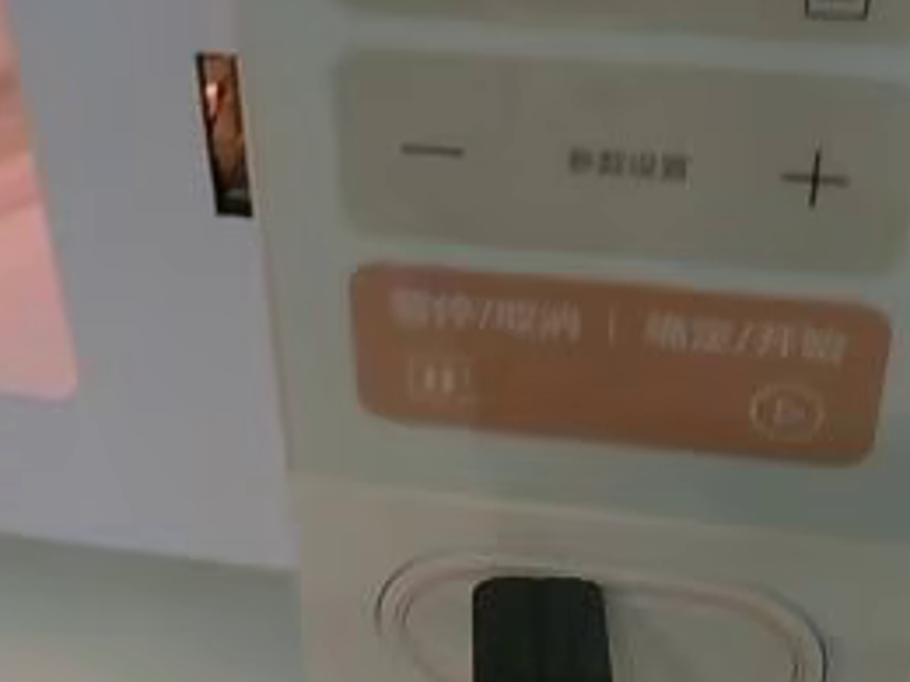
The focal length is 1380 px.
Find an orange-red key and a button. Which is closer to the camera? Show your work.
Orange-red key: at (617, 368), depth ≈ 15.7 cm
Button: at (708, 652), depth ≈ 17.9 cm
Depths: 15.7 < 17.9
Closer: orange-red key
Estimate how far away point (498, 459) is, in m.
0.168
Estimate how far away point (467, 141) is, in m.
0.145
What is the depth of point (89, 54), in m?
0.154
